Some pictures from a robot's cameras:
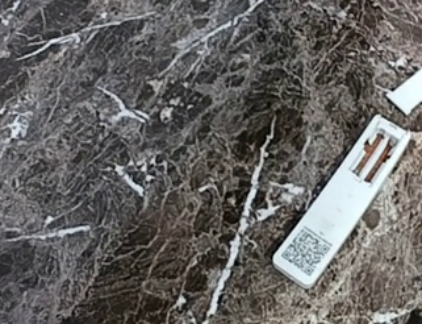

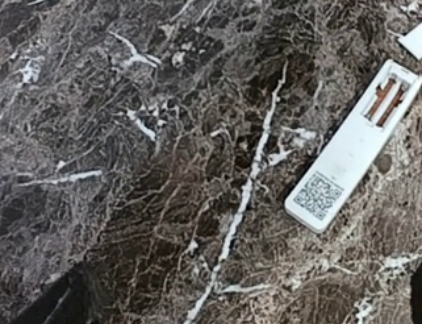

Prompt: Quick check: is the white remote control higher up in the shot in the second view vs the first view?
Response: yes

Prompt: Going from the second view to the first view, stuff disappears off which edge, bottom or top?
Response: bottom

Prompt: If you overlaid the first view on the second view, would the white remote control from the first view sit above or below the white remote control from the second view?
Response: below

